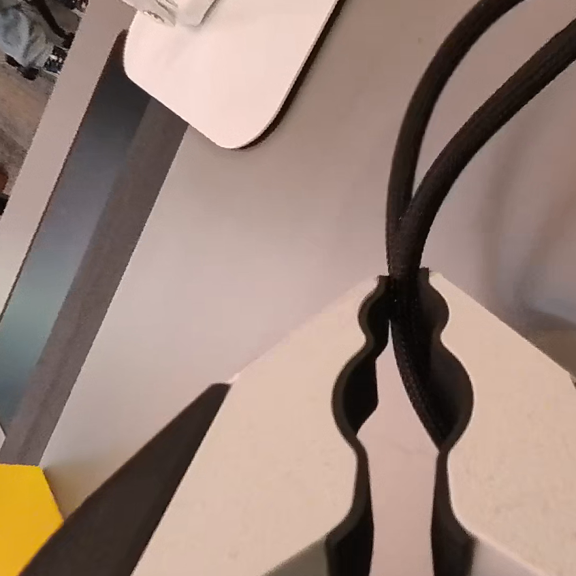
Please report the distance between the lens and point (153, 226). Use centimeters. 31.3 cm
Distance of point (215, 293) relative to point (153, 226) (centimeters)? 7.1 cm
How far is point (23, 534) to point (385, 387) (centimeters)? 20.4 cm
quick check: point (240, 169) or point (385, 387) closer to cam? point (385, 387)
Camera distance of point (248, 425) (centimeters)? 8.8 cm
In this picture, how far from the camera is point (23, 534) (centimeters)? 28.6 cm
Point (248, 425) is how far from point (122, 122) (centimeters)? 30.9 cm
